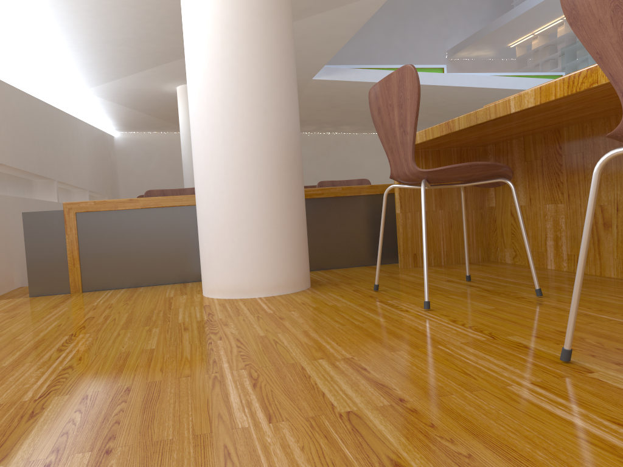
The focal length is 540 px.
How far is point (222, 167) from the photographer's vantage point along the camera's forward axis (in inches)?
76.3

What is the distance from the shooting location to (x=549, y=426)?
0.70 metres

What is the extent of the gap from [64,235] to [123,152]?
11055 millimetres

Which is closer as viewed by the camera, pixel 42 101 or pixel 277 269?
pixel 277 269

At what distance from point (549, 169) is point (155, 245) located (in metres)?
1.74

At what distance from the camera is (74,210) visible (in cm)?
242

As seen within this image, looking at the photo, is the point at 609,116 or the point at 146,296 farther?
the point at 146,296

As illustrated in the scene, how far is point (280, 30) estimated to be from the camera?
6.50 feet

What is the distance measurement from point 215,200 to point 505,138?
4.11 ft

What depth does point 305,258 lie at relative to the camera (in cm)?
208

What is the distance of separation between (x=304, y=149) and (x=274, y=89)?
11941mm

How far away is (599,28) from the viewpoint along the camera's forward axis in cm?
85

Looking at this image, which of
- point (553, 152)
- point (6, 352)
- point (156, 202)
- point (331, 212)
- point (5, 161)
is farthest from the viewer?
point (5, 161)

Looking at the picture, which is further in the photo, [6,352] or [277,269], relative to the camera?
[277,269]

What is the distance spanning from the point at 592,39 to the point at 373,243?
1.93 meters

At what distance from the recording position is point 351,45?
14002 millimetres

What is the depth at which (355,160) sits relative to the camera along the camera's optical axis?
46.3ft

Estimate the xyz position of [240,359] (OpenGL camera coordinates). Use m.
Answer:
(-0.15, -0.26, -1.13)

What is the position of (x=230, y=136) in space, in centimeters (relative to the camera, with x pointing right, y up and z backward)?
(-29, 35, -192)

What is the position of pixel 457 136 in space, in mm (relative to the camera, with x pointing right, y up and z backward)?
(573, 380, -2112)

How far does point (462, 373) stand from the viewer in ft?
3.08

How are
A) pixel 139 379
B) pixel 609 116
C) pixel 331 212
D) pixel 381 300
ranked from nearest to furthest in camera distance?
1. pixel 139 379
2. pixel 381 300
3. pixel 609 116
4. pixel 331 212

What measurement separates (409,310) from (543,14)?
39.7 feet
